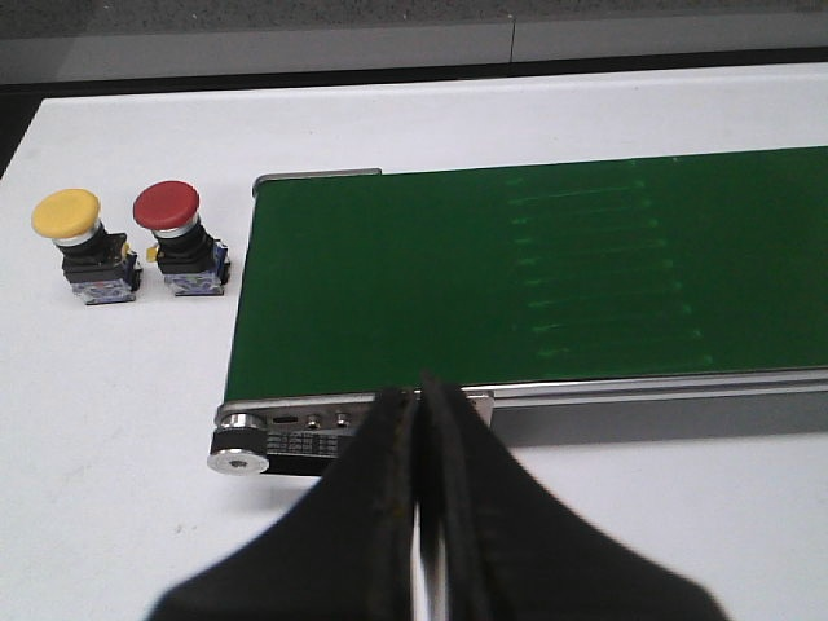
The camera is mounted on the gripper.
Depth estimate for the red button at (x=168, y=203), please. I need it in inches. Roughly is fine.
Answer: 15 in.
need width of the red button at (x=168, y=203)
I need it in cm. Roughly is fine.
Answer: 4 cm.
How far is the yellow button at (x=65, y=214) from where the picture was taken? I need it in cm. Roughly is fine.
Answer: 37 cm.
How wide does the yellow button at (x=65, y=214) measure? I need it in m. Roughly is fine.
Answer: 0.04 m.
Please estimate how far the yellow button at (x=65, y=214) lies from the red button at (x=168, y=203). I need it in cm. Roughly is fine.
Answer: 6 cm.
